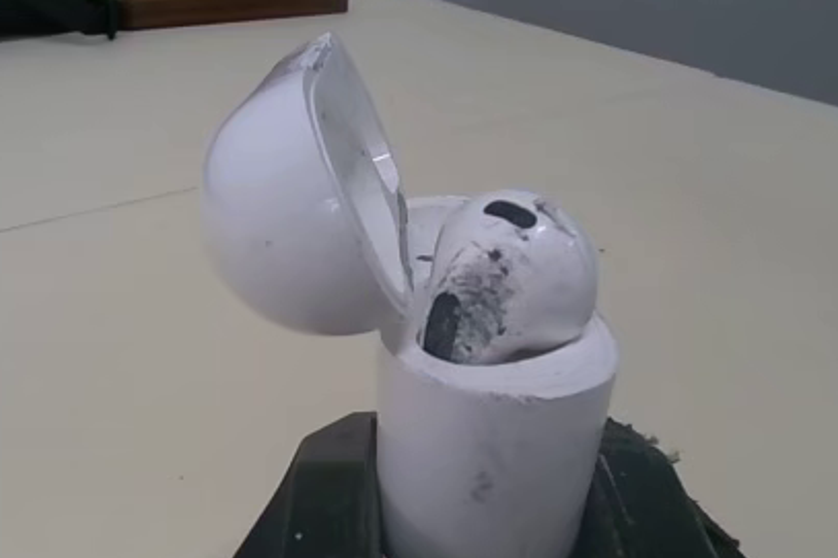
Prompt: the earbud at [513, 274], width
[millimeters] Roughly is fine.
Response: 14 mm

